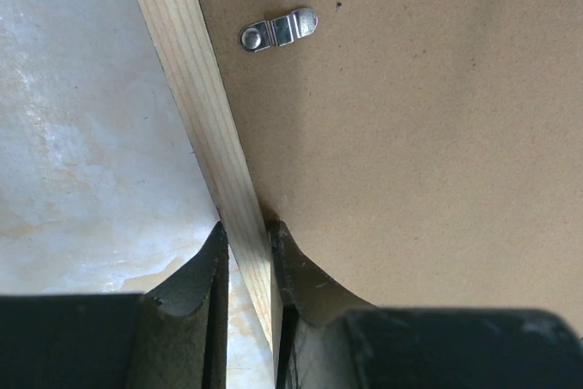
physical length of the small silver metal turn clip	1.0 inches
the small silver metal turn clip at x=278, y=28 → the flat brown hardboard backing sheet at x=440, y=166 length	3.6 inches
